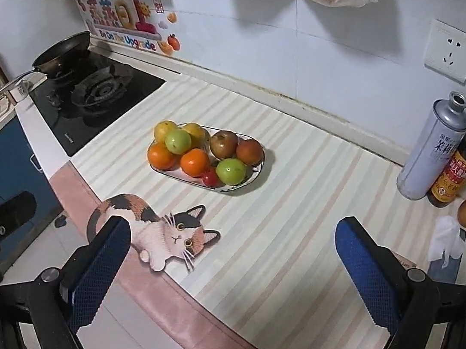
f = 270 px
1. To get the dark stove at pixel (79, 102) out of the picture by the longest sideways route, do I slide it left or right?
Right
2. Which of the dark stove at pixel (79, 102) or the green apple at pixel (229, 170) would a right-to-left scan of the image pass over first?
The green apple
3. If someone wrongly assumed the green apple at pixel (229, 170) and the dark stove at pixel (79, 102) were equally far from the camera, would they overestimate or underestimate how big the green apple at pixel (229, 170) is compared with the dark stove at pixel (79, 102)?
Overestimate
